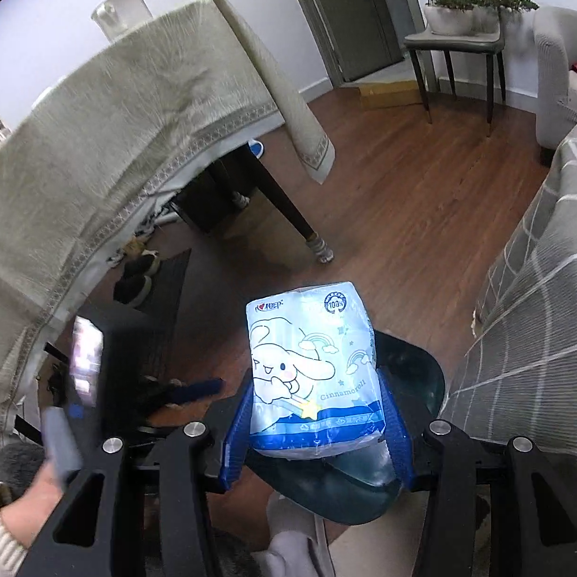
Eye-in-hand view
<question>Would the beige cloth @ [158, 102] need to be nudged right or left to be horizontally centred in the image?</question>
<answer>right</answer>
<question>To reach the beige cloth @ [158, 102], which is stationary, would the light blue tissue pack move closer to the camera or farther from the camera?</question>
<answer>farther</answer>
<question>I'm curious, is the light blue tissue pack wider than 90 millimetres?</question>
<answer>nope</answer>
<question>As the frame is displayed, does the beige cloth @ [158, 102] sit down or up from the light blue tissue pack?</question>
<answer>up</answer>
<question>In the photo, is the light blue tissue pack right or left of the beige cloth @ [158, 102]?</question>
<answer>right</answer>
